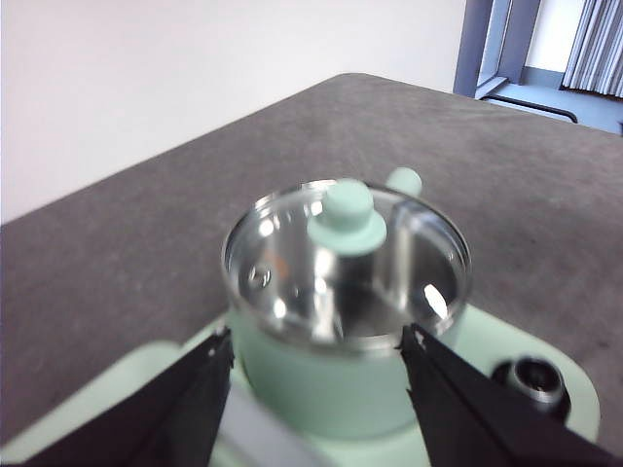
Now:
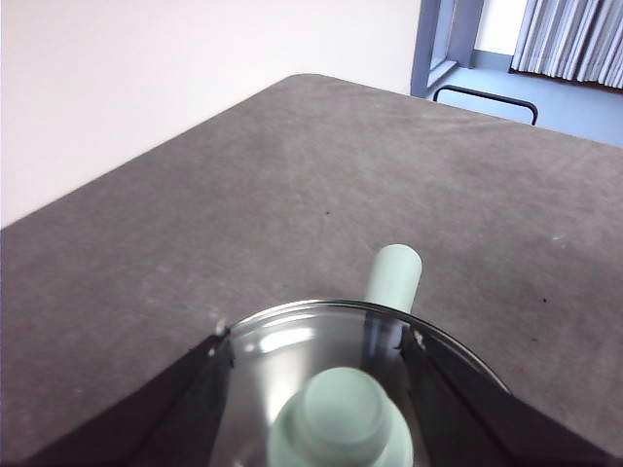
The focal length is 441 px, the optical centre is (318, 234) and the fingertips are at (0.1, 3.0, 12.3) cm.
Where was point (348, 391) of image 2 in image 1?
[352, 192]
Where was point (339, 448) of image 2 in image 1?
[345, 214]
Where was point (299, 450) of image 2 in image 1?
[324, 222]
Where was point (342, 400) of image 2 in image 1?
[347, 194]
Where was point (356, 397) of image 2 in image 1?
[356, 194]
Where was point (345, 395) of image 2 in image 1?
[349, 192]
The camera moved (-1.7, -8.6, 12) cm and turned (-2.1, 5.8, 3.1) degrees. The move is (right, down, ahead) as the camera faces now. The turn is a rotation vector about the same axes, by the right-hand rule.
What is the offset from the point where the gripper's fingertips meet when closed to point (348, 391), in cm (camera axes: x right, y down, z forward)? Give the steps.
Same point in image 1: (352, 192)
Lens distortion: small
With the camera's turn undone = (352, 192) rotated by (2.1, -5.8, -3.1) degrees = (305, 175)
Disparity in y = 175 - 391 = -216 px
Pixels from centre = 175 - 234 = -59 px
Depth = (focal length * move down - pixels from centre * move ahead) / disparity = (441 * (-8.6) - (-59) * 12) / (-216) = (-3792.6 - (-708)) / (-216) = -3084.6 / (-216) = 14.3 cm
Right of the camera = (x - centre x) * depth / focal length = (348 - 318) * 14.3 / 441 = 1.0 cm
Down from the camera = (y - centre y) * depth / focal length = (391 - 234) * 14.3 / 441 = 5.1 cm
From the fingertips = (right, down, depth) - fingertips = (1.0, 5.1, 14.3) - (0.1, 3.0, 12.3) = (0.9, 2.1, 2.0) cm
Between the fingers? no
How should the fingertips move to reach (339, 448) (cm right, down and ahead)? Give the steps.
Same point in image 1: (345, 214)
Lens distortion: small
With the camera's turn undone = (345, 214) rotated by (2.1, -5.8, -3.1) degrees = (299, 198)
Disparity in y = 198 - 448 = -250 px
Pixels from centre = 198 - 234 = -36 px
Depth = (focal length * move down - pixels from centre * move ahead) / disparity = (441 * (-8.6) - (-36) * 12) / (-250) = (-3792.6 - (-432)) / (-250) = -3360.6 / (-250) = 13.4 cm
Right of the camera = (x - centre x) * depth / focal length = (339 - 318) * 13.4 / 441 = 0.6 cm
Down from the camera = (y - centre y) * depth / focal length = (448 - 234) * 13.4 / 441 = 6.5 cm
From the fingertips = (right, down, depth) - fingertips = (0.6, 6.5, 13.4) - (0.1, 3.0, 12.3) = (0.5, 3.5, 1.1) cm
Between the fingers? no
